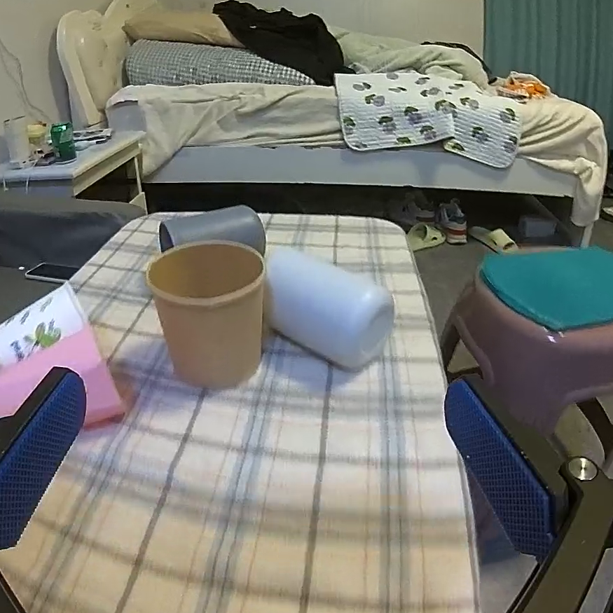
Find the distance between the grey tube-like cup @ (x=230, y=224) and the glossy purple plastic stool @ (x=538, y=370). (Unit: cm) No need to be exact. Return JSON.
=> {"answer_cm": 40}
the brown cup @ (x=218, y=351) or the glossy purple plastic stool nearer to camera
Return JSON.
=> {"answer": "brown cup"}
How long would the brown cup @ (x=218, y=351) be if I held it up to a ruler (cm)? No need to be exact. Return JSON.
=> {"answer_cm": 11}
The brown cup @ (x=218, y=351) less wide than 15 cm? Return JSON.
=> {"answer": true}
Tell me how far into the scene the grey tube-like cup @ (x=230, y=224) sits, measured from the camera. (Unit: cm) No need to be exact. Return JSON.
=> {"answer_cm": 45}
